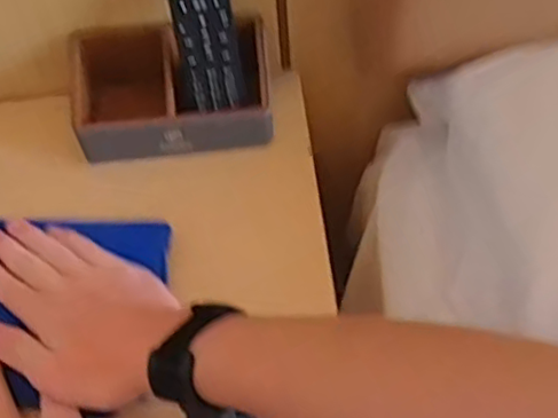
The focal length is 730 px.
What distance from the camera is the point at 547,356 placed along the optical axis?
0.28m

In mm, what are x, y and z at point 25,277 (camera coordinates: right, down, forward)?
(-180, 49, 516)

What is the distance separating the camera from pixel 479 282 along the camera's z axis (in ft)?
1.67

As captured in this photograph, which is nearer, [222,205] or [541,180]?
[541,180]

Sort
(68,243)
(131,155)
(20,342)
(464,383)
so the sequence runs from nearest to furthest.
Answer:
(464,383), (20,342), (68,243), (131,155)

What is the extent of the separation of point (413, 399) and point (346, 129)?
1.561 feet

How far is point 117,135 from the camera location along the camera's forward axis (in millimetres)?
578

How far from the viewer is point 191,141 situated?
1.902 feet

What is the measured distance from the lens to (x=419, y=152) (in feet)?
2.06

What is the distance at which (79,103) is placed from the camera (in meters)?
0.58

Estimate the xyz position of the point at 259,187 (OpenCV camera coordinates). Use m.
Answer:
(-0.015, -0.017, 0.566)

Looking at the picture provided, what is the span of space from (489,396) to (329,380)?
7.4cm

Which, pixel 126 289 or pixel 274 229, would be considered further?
pixel 274 229

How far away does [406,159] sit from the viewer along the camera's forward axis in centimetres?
64.4

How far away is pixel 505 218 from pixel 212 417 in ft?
0.79

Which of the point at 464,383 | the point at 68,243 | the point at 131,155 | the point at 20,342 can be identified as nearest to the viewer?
the point at 464,383

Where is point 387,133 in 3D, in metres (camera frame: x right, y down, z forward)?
(0.104, -0.072, 0.700)

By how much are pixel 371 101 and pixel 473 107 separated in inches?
6.92

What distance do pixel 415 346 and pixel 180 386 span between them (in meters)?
0.16

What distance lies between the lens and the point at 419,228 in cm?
59.5

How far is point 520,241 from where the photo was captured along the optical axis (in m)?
0.49

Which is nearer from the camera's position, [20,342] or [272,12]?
[20,342]

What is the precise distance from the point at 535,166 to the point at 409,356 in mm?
250
